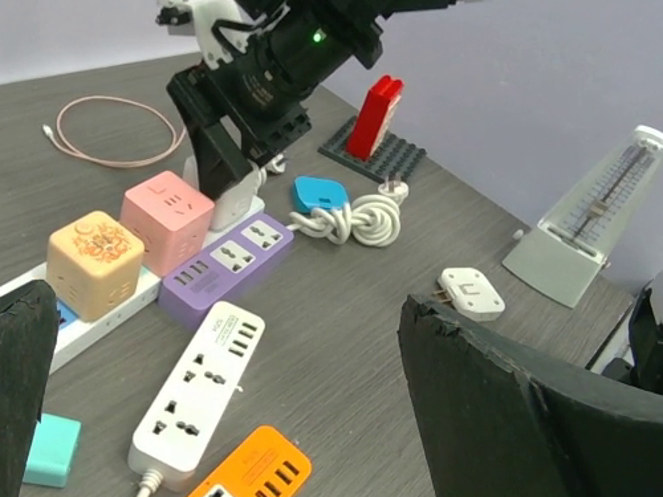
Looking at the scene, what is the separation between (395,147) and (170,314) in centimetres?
47.8

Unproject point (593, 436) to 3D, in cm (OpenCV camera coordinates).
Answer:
(3.1, 2.3, 7.6)

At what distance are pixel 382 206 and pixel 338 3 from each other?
315mm

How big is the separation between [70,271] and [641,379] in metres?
0.463

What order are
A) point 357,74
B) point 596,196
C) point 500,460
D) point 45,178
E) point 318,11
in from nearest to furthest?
point 500,460 → point 318,11 → point 45,178 → point 596,196 → point 357,74

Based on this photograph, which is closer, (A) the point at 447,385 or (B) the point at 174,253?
(A) the point at 447,385

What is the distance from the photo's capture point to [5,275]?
18.37 inches

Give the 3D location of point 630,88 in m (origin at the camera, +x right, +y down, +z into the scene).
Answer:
(0.357, -0.195, 0.750)

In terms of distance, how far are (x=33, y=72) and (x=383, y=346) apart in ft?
1.912

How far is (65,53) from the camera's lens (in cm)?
74.0

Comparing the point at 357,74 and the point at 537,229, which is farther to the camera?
the point at 357,74

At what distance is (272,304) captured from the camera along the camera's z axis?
1.820ft

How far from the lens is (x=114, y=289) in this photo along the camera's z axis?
0.419m

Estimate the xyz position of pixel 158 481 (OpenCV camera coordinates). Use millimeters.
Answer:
(-118, 159, 378)

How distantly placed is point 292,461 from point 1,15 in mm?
618

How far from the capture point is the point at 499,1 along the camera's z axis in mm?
800

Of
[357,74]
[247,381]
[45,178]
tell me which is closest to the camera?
[247,381]

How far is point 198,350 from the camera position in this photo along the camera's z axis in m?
0.447

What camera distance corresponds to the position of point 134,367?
449 millimetres

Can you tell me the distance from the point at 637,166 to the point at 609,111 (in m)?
0.159

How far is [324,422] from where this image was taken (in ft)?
1.573

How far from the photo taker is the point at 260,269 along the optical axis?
0.555 metres

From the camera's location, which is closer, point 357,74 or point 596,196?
point 596,196
